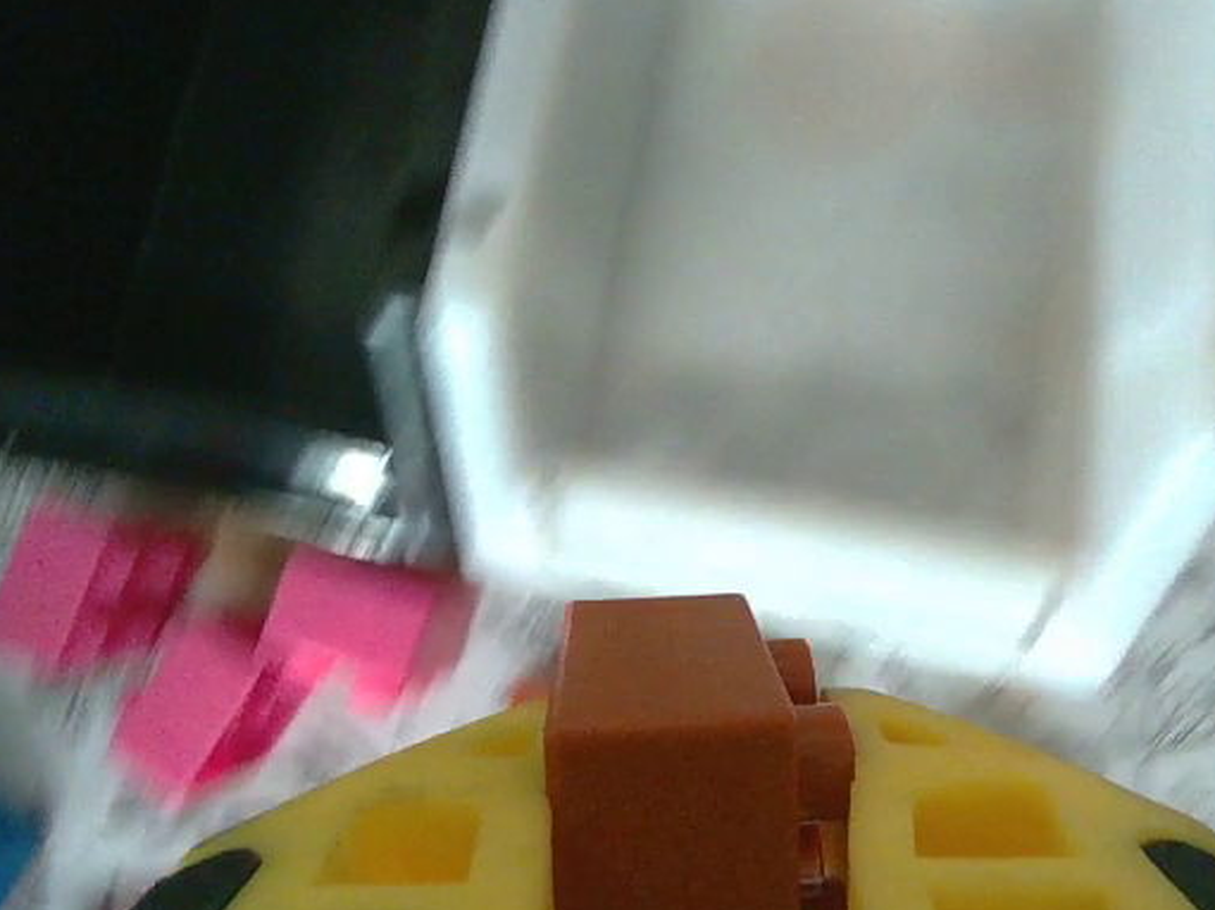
If the image were flipped so that left becomes right, which side of the brown lego at pixel (696, 789) would the pink brick at pixel (210, 713) be on, left or right?
Right.
If a spotlight sweeping sideways lit the pink brick at pixel (210, 713) first and then the brown lego at pixel (696, 789), which way was it moving, right or left?
Right.
Does the left half of the photo contain more or less of the white container at pixel (851, 306) than the right half?
Less.
If the pink brick at pixel (210, 713) were moved to exactly where the brown lego at pixel (696, 789) is, would it look bigger in the photo?
Yes.
